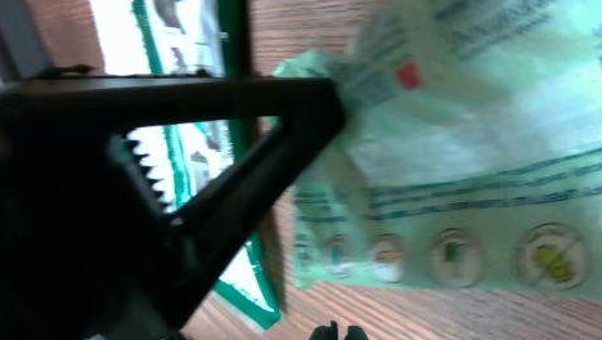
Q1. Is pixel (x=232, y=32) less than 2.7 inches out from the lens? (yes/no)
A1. No.

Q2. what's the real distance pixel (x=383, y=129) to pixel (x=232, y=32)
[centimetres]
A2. Roughly 8.7 centimetres.

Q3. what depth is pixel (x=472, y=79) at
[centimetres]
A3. The depth is 8.7 centimetres.

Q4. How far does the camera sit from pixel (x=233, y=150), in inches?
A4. Its depth is about 7.5 inches.

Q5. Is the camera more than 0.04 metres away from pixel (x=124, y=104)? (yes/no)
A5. Yes.

